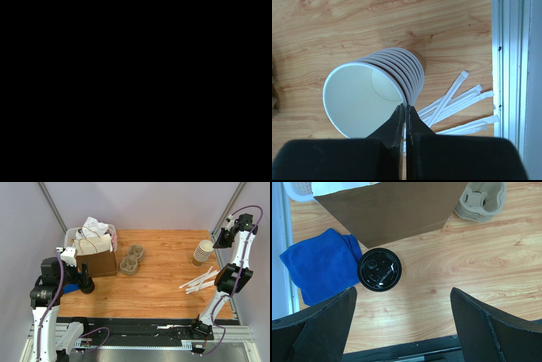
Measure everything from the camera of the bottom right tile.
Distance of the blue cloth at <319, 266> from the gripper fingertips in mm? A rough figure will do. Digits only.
329
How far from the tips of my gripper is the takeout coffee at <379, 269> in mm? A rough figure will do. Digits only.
215
